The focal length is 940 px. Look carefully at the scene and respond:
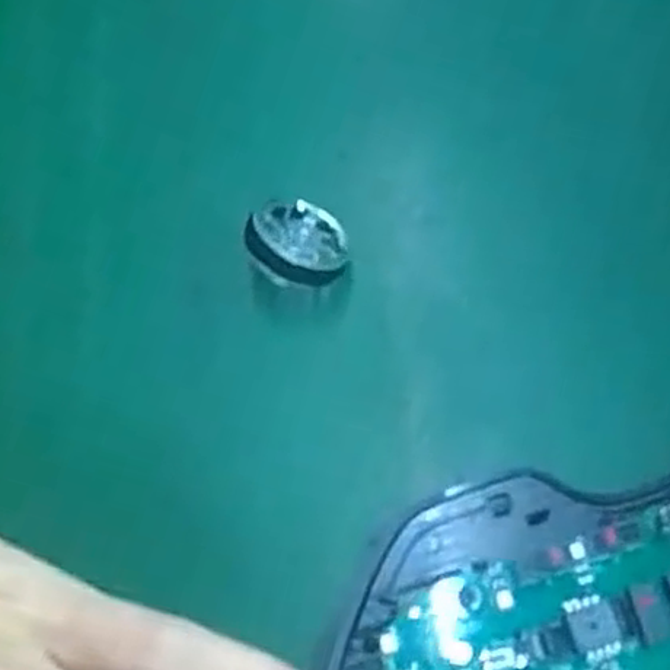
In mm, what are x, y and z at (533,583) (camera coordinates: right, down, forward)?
(44, 55, 205)

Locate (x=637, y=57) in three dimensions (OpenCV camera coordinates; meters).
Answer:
(0.109, -0.100, 0.322)

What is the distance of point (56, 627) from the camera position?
18.0 centimetres

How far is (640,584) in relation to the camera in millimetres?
200

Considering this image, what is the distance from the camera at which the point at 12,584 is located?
0.185 m

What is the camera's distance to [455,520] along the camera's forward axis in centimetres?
21.8

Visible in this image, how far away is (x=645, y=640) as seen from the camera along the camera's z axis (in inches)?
7.81

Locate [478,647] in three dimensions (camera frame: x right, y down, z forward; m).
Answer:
(0.031, 0.067, 0.203)

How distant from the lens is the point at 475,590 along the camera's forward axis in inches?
8.14

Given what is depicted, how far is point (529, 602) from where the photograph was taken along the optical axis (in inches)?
8.04

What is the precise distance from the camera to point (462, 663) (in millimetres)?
202

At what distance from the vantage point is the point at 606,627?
20.0 centimetres
